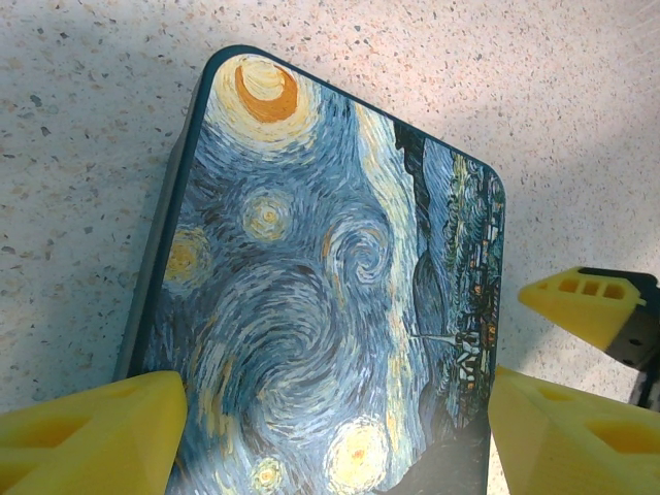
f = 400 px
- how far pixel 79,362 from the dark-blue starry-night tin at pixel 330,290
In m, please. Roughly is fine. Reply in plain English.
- Straight-line distance, pixel 79,362 to the dark-blue starry-night tin at pixel 330,290: 0.10 metres.
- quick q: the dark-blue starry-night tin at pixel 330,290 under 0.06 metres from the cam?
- No
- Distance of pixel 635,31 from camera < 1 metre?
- Yes
